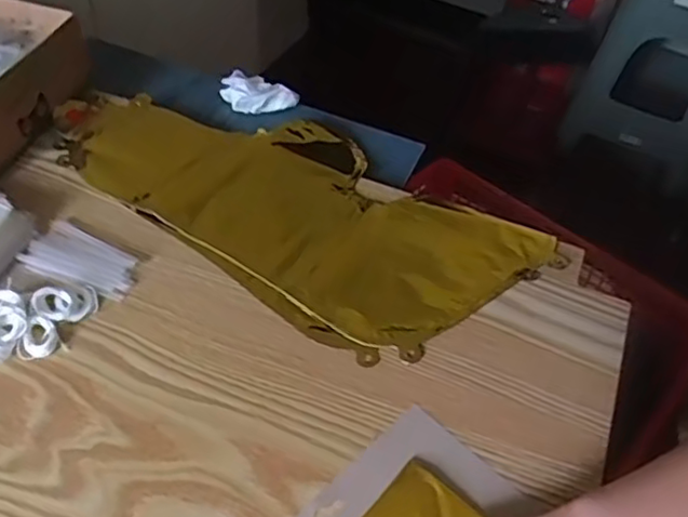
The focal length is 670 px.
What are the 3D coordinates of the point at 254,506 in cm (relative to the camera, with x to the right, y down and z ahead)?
(-5.3, 14.7, 39.8)

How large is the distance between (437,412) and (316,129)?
31.9 centimetres

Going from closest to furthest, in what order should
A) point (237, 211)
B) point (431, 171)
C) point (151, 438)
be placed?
point (151, 438)
point (237, 211)
point (431, 171)

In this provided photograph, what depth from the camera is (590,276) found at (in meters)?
0.992

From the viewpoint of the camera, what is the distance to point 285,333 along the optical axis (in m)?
0.484

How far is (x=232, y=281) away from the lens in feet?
1.689

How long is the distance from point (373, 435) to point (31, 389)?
0.225 m

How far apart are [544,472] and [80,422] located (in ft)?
0.973

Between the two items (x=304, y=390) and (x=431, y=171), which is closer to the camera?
(x=304, y=390)

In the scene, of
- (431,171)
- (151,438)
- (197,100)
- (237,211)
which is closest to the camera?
(151,438)

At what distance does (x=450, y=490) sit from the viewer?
16.01 inches

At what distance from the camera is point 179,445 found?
0.421 m

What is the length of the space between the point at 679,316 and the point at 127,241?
717 millimetres

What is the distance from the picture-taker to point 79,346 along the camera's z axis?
0.465 metres

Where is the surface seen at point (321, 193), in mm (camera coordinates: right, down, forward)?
(-20, -57, 586)

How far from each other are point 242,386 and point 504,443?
0.178 metres

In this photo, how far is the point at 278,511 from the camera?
39.8 centimetres

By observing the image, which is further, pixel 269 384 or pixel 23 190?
pixel 23 190

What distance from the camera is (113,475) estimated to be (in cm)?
40.5

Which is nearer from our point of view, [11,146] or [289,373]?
[289,373]

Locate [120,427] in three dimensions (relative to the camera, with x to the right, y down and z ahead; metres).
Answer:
(-0.142, 0.107, 0.427)

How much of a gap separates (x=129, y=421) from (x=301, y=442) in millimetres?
112

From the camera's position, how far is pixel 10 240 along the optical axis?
503 millimetres
